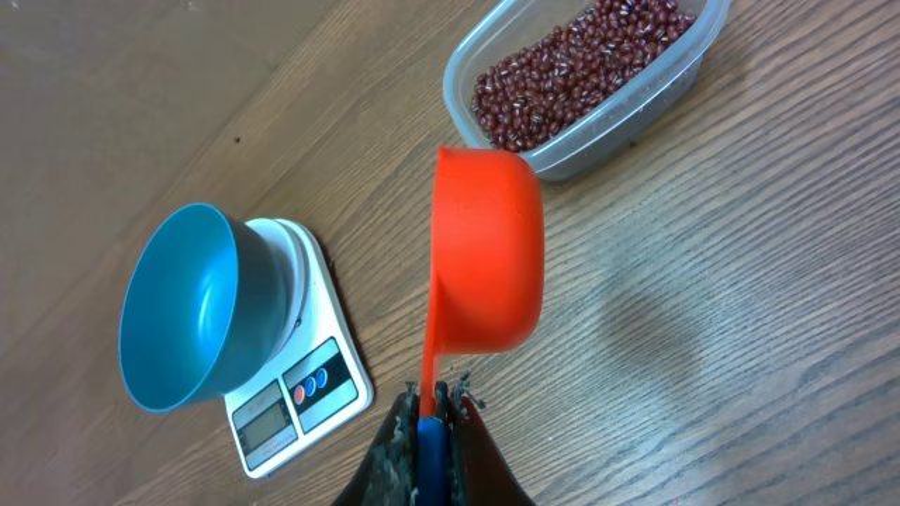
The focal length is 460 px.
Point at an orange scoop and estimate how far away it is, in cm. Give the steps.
Position in the image: (485, 201)
Edges: (430, 281), (541, 288)
Apparent size = √((541 - 430)² + (288 - 281)²) = 111 px
True size ≈ 2.5 cm
Depth = focal length · true size / apparent size = 460 · 2.5 / 111 = 10.4 cm
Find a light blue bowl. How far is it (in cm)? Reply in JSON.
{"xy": [204, 309], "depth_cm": 43.9}
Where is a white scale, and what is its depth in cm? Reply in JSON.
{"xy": [307, 392], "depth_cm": 37.8}
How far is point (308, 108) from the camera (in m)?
0.507
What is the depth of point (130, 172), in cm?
60.6
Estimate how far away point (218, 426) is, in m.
0.456
